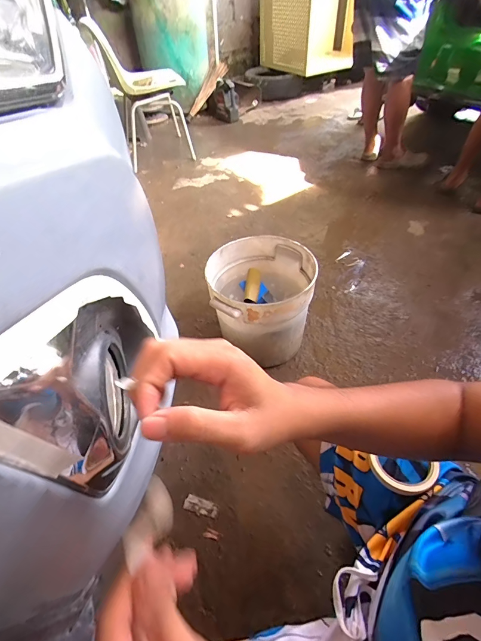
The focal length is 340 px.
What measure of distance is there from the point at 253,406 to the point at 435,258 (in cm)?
134.5

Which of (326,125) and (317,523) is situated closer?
(317,523)

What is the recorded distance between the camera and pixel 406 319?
45.25 inches

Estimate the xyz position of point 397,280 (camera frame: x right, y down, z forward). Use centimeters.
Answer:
(59.4, -15.1, 127.6)

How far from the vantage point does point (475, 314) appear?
3.709 feet

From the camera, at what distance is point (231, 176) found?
1968 millimetres

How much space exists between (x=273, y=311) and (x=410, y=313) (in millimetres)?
596

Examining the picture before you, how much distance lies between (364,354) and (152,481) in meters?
0.961

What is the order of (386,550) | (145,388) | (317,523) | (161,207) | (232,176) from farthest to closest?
(232,176) > (161,207) > (317,523) > (386,550) > (145,388)

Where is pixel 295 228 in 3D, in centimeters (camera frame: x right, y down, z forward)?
(26.9, -44.6, 163.7)

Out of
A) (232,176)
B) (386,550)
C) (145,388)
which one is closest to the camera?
(145,388)

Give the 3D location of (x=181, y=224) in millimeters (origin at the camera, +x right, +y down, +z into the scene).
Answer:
(-285, -462, 1613)

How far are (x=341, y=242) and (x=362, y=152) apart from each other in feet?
2.369

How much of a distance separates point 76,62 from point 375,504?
672 mm

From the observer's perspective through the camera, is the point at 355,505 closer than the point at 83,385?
No

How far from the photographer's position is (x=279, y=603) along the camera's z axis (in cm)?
68.3

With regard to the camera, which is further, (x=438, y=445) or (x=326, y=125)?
(x=326, y=125)

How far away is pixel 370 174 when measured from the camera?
1.868 meters

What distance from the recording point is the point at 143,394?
0.213 metres

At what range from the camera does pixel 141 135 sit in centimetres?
244.0

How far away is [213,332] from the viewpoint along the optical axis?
1211mm

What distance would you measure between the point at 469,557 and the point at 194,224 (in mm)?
1524

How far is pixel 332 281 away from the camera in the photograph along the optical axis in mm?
1345
